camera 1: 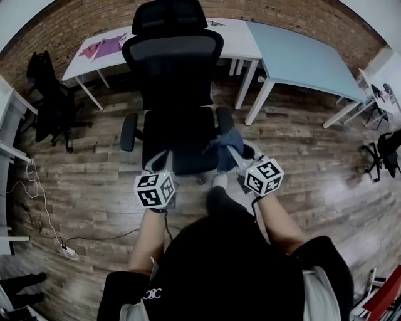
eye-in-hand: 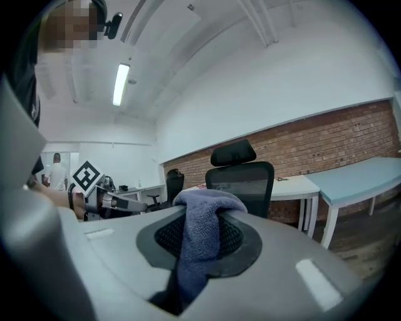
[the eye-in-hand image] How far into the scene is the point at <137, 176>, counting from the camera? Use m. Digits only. 2.52
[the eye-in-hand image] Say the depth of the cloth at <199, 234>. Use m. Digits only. 0.08
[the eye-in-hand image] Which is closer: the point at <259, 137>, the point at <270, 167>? point at <270, 167>
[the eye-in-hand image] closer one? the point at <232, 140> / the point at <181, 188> point at <232, 140>
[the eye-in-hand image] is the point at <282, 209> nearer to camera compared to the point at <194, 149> Yes
